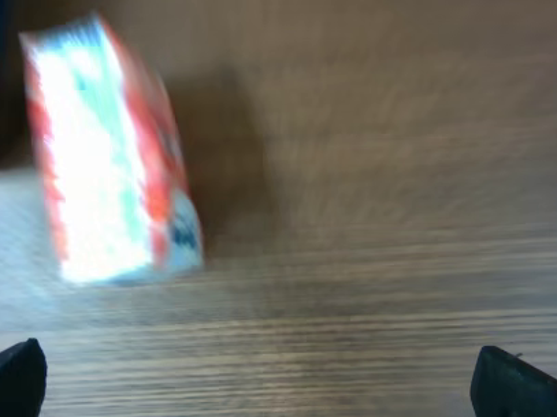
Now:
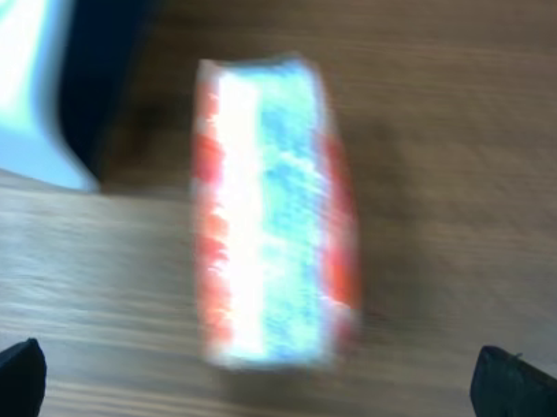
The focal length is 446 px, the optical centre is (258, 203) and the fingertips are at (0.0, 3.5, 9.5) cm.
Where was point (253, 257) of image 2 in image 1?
[91, 196]
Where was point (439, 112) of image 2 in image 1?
[275, 48]
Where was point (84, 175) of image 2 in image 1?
out of view
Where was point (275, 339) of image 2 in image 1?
[108, 258]
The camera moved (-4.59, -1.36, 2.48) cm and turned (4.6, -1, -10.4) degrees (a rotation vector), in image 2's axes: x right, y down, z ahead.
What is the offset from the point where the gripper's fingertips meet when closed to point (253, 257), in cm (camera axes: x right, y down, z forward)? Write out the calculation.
Match in image 1: (91, 196)
Lens distortion: small
Without the rotation = (91, 196) rotated by (-4.6, 1, 10.4) degrees = (101, 202)
Parallax in x = 101 − 253 = -152 px
Pixels from centre = 101 − 258 = -157 px
Depth = (focal length × move right − pixels from centre × move ahead) / parallax = (446 × (-4.59) − (-157) × 2.48) / (-152) = (-2047.14 − (-389.36)) / (-152) = -1657.78 / (-152) = 10.9 cm
Right of the camera = (x − centre x) × depth / focal length = (253 − 258) × 10.9 / 446 = -0.1 cm
Down from the camera = (y − centre y) × depth / focal length = (257 − 203) × 10.9 / 446 = 1.3 cm
From the fingertips = (right, down, depth) − fingertips = (-0.1, 1.3, 10.9) − (0.0, 3.5, 9.5) = (-0.1, -2.2, 1.4) cm
Between the fingers? no
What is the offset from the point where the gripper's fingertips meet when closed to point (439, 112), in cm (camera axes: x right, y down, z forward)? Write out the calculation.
Match in image 1: (275, 48)
Lens distortion: small
Without the rotation = (275, 48) rotated by (-4.6, 1, 10.4) degrees = (306, 93)
Parallax in x = 306 − 439 = -133 px
Pixels from centre = 306 − 258 = 48 px
Depth = (focal length × move right − pixels from centre × move ahead) / parallax = (446 × (-4.59) − 48 × 2.48) / (-133) = (-2047.14 − 119.04) / (-133) = -2166.18 / (-133) = 16.3 cm
Right of the camera = (x − centre x) × depth / focal length = (439 − 258) × 16.3 / 446 = 6.6 cm
Down from the camera = (y − centre y) × depth / focal length = (112 − 203) × 16.3 / 446 = -3.3 cm
From the fingertips = (right, down, depth) − fingertips = (6.6, -3.3, 16.3) − (0.0, 3.5, 9.5) = (6.6, -6.8, 6.8) cm
Between the fingers? no
